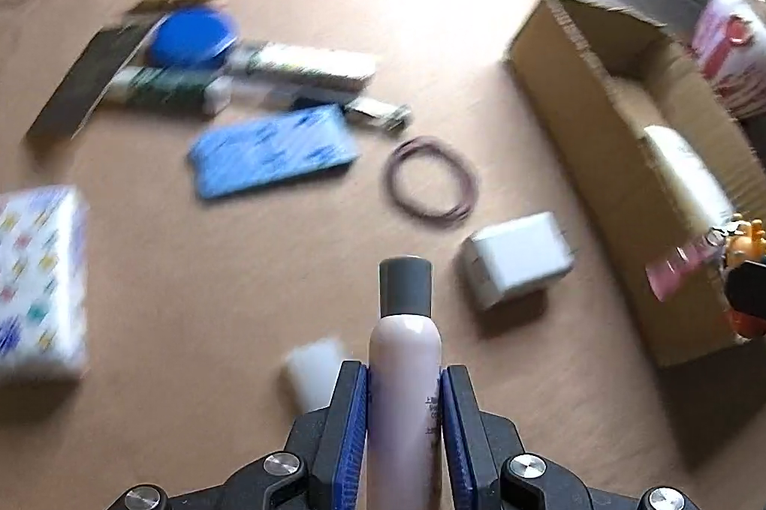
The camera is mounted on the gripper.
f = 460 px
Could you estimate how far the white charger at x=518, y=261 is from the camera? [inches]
roughly 8.6 in
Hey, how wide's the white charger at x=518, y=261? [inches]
roughly 1.5 in
